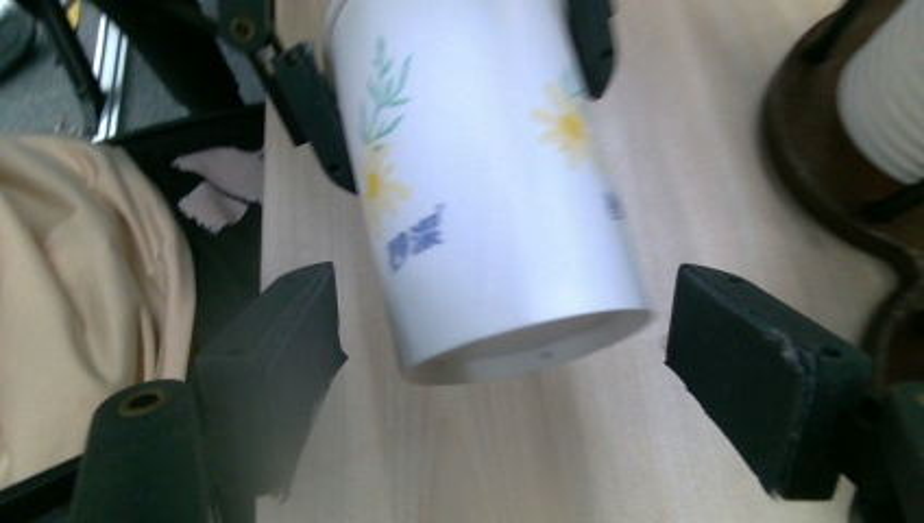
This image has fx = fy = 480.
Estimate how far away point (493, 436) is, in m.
0.163
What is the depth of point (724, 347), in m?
0.079
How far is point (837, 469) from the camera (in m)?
0.065
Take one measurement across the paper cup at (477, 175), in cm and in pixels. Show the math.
Real span ≈ 4.6 cm
Edge pixels: (363, 204), (592, 147)
Apparent span = √((592 - 363)² + (204 - 147)²) = 236 px
